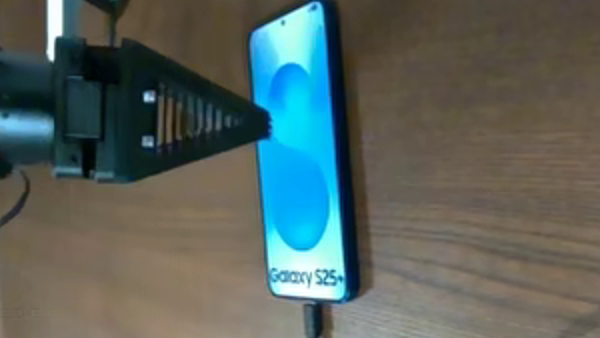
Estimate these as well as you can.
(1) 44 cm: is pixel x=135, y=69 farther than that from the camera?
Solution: No
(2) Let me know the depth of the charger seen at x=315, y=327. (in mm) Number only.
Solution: 362
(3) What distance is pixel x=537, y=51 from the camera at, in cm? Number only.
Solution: 25
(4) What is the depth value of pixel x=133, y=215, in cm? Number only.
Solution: 56
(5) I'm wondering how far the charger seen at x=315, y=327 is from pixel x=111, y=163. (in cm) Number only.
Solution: 14
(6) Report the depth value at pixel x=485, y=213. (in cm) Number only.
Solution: 27
